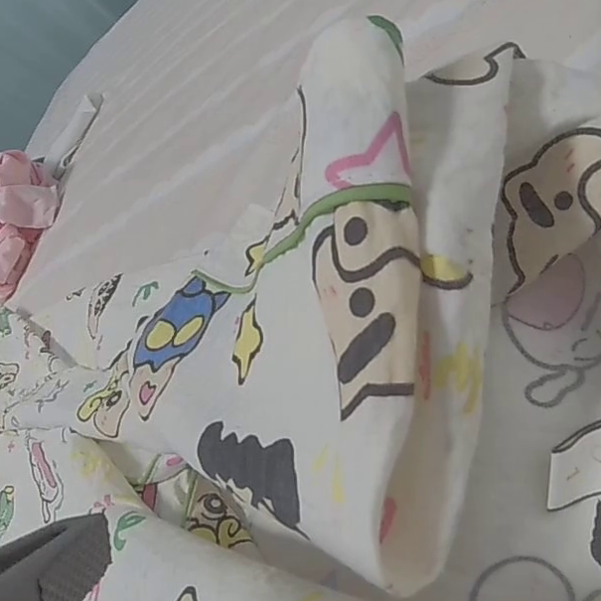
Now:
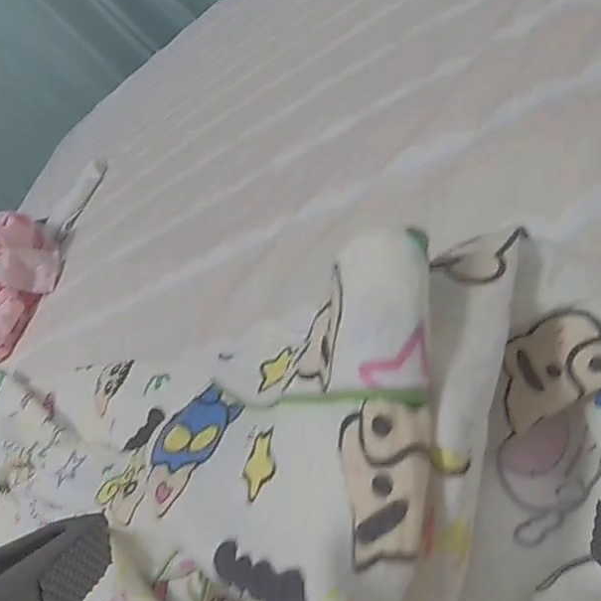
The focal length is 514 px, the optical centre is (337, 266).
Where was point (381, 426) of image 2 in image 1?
[356, 232]
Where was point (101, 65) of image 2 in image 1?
[96, 9]
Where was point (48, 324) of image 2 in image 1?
[46, 257]
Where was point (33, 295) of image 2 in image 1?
[33, 231]
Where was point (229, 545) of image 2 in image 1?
[214, 428]
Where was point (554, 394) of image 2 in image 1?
[566, 228]
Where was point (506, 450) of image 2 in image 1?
[513, 300]
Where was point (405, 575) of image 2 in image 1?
[400, 416]
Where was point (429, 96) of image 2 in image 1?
out of view
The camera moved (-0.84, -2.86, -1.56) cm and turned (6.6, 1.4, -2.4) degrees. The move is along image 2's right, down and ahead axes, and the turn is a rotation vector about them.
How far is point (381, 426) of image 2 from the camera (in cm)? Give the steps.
In image 1: (356, 232)
Lens distortion: small
Without the rotation = (356, 232) rotated by (-6.6, -1.4, 2.4) degrees = (344, 292)
Shift in y = 292 - 426 = -134 px
Pixels from centre = 292 - 266 = 26 px
Depth = (focal length * move down - pixels from centre * move ahead) / shift = (514 * (-2.86) - 26 * (-1.56)) / (-134) = (-1470.04 - (-40.56)) / (-134) = -1429.48 / (-134) = 10.7 cm
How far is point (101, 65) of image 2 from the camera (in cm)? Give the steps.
In image 1: (96, 9)
Lens distortion: too large to triangulate
Depth by eye ~ 165.5 cm
